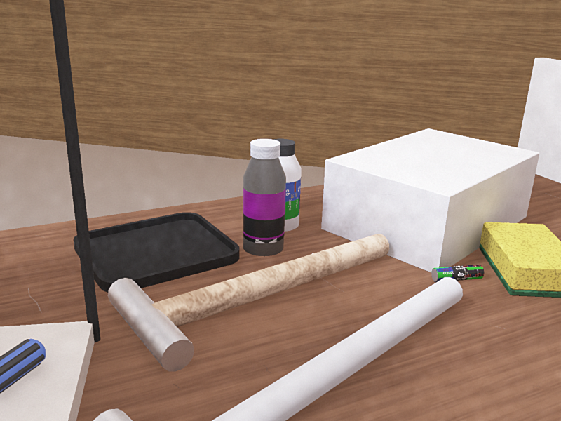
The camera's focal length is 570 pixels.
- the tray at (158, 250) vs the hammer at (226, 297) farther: tray
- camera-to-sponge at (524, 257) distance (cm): 54.4
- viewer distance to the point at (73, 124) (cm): 38.8
